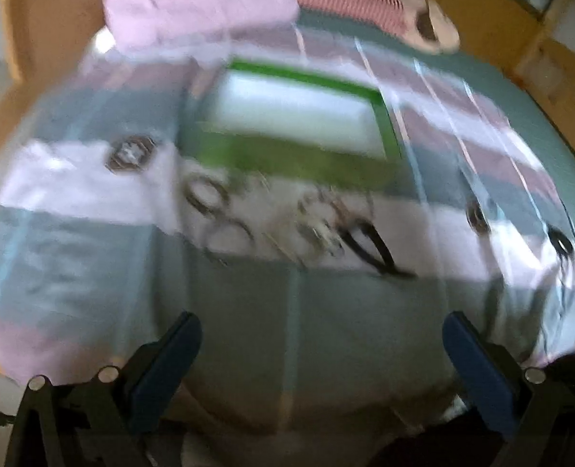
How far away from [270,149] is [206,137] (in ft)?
0.28

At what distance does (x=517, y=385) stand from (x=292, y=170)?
37.5cm

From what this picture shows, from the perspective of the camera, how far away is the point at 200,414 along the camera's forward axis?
0.795 ft

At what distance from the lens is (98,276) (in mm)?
285

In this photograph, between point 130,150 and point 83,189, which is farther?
point 130,150

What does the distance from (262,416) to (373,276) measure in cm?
21.5

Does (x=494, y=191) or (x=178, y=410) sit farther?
(x=494, y=191)

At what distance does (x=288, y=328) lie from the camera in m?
0.31

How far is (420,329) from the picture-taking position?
33.1cm

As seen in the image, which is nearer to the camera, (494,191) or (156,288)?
(156,288)

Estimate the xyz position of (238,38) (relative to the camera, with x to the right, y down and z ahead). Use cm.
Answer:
(-14.0, -49.8, 63.3)

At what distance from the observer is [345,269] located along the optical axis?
14.08 inches

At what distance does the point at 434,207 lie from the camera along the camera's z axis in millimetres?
449

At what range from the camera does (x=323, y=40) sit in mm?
724

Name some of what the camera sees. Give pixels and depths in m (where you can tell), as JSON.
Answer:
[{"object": "striped bed sheet", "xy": [301, 308], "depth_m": 0.321}, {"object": "green box", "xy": [291, 126], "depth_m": 0.475}, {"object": "black cord", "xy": [371, 248]}]

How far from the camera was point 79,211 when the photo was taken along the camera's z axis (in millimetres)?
318

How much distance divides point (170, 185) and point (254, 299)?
182 millimetres

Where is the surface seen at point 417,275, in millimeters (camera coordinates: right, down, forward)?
(176, 58, 372)
